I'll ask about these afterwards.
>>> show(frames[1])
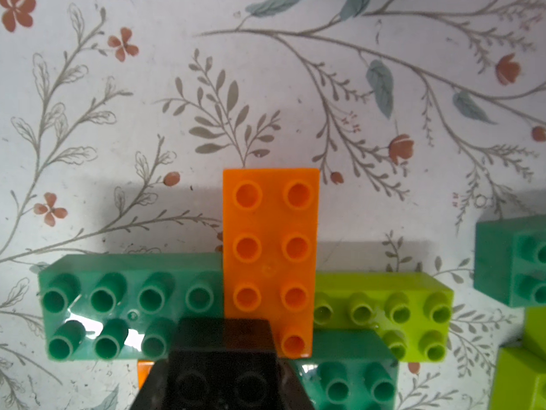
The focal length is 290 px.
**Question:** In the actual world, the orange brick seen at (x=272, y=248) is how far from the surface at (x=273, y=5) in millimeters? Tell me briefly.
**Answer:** I get 95 mm.

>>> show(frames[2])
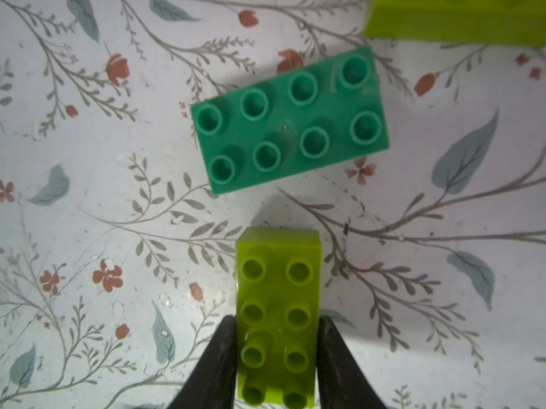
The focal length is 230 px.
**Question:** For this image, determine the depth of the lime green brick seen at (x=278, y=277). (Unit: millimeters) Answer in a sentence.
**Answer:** The lime green brick seen at (x=278, y=277) sits about 84 mm away.

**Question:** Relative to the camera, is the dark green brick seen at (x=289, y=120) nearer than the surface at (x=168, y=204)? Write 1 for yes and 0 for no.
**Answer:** 1

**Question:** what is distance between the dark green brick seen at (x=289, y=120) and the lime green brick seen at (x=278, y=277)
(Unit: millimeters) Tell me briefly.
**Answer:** Roughly 52 mm in a straight line.

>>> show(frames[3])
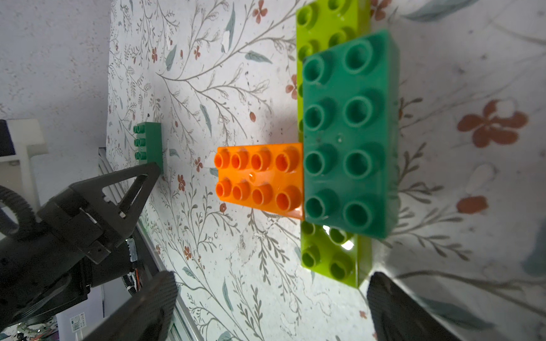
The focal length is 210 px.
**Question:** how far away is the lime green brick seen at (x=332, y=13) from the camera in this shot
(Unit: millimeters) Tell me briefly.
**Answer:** It's 91 mm away.

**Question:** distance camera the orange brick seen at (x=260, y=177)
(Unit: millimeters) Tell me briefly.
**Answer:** It's about 108 mm away.

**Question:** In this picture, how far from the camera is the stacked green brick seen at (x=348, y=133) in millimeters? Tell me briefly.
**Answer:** 75 mm from the camera.

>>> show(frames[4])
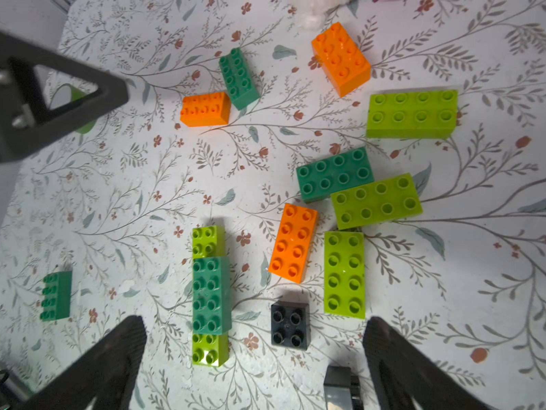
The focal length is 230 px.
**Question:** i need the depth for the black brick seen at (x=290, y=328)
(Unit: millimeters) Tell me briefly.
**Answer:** 205 mm or so.

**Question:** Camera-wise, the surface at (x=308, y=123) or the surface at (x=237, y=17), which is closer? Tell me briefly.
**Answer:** The closer one is the surface at (x=308, y=123).

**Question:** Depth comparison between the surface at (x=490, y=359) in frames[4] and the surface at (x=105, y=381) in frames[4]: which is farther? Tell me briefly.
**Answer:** The surface at (x=490, y=359) in frames[4] is farther.

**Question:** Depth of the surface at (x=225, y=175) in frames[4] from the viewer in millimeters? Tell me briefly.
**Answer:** Its depth is about 277 mm.

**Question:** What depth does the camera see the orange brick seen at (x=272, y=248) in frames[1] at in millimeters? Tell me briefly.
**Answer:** About 100 mm.

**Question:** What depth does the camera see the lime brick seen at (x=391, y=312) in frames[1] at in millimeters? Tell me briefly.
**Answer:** Close to 131 mm.

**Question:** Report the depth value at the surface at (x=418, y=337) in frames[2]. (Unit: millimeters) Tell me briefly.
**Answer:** Estimated at 101 mm.

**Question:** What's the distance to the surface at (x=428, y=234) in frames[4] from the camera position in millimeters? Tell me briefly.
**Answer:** 201 mm, roughly.

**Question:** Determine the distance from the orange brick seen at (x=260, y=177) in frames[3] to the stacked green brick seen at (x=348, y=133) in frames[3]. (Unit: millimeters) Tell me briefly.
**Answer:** Somewhere around 49 mm.

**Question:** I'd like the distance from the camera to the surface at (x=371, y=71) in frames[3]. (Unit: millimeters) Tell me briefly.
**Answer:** Looks like 69 mm.

